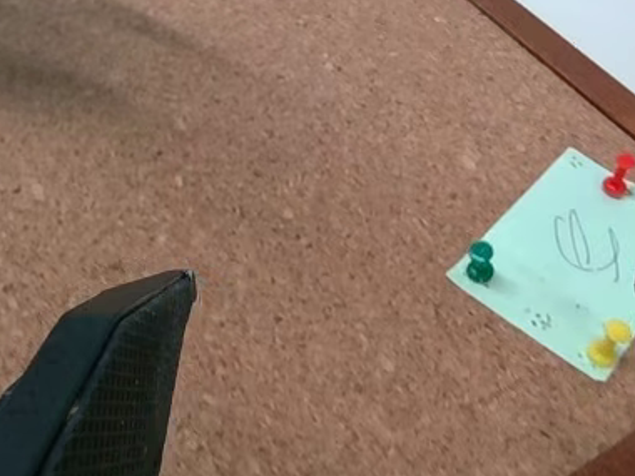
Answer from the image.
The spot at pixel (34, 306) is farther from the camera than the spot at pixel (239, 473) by 2.4 cm.
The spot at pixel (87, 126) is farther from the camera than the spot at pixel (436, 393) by 5.2 cm.
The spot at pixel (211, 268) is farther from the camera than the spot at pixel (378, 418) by 2.4 cm.
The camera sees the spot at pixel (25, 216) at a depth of 18.9 cm.
